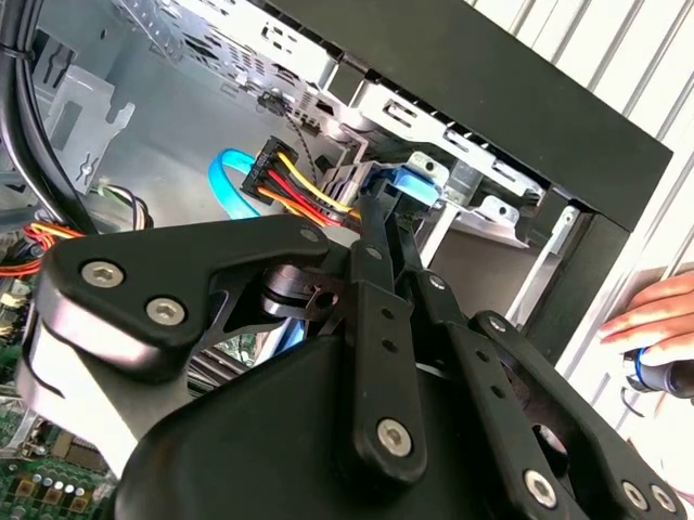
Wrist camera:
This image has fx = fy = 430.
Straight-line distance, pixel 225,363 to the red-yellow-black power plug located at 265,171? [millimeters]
Roughly 122 mm
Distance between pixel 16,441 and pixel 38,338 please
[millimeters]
Roughly 298 mm
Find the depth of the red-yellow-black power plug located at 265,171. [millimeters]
Roughly 164 mm
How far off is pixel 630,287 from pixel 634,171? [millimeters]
Roughly 265 mm
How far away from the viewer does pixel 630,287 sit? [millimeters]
Roughly 379 mm
